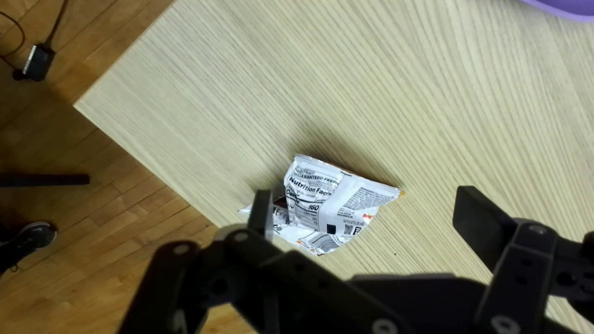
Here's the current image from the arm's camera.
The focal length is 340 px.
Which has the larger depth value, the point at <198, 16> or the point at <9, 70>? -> the point at <9, 70>
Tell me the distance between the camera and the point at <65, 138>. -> 46.2 in
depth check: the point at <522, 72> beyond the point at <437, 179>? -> no
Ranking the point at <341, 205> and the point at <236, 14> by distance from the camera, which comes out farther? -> the point at <341, 205>
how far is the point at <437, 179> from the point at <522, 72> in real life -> 4.5 in
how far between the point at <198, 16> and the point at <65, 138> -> 45.9 in
